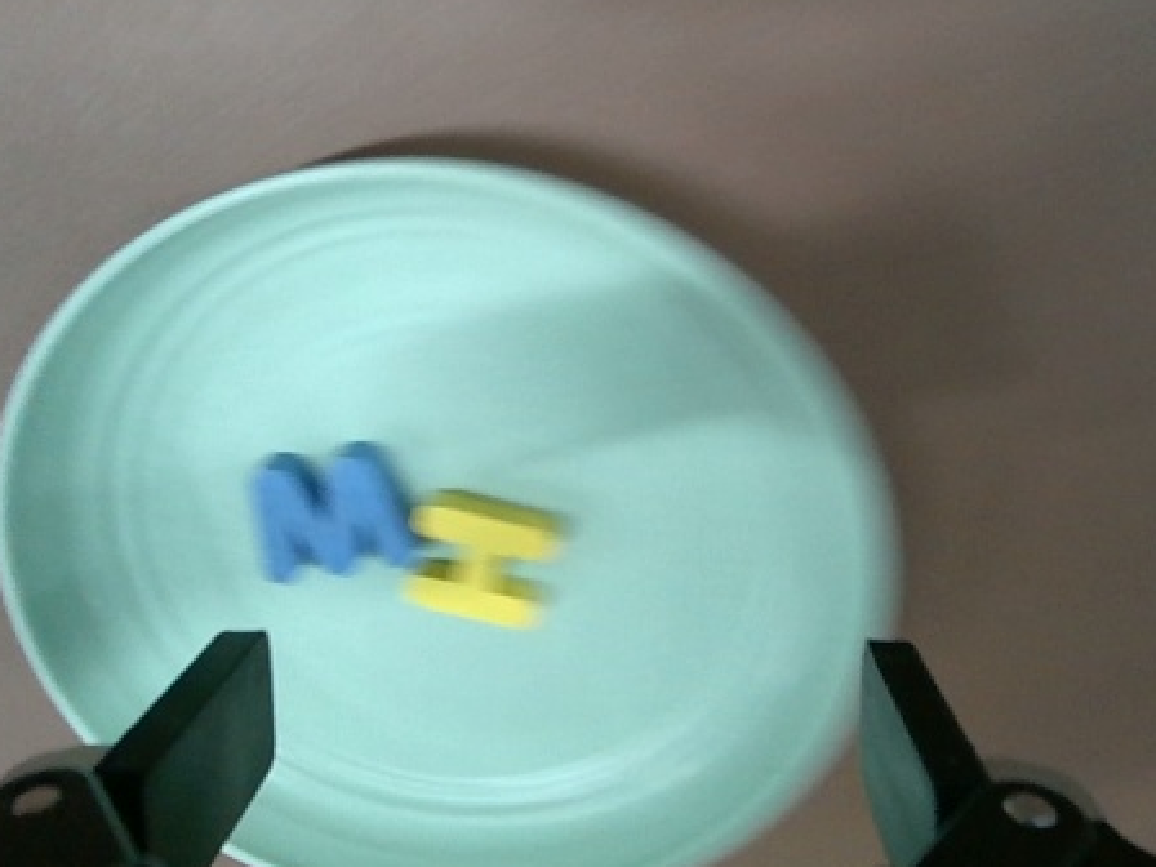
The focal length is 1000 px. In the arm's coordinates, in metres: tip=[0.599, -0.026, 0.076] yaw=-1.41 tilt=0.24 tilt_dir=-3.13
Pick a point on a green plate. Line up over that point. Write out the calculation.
Green plate: pixel (651, 331)
Spot straight below the gripper: (599, 473)
Gap right in the picture ≈ 0.013 m
Gap up in the picture ≈ 0.037 m
Picture right, in the arm's axes = (cos(yaw), sin(yaw)) = (cos(-1.41), sin(-1.41)) = (0.160, -0.987)
Picture up, in the arm's axes = (-sin(yaw), cos(yaw)) = (0.987, 0.160)
Move = gap right × picture right + gap up × picture up = 0.013 × (0.160, -0.987) + 0.037 × (0.987, 0.160) = (0.039, -0.007) m
New position = tip + move = (0.599, -0.026) + (0.039, -0.007) = (0.638, -0.033) m
Distance to move = √(0.039² + (-0.007)²) = 0.040 m
Lined up before moving (within 0.02 m)? 0.040 ≥ 0.02, so no
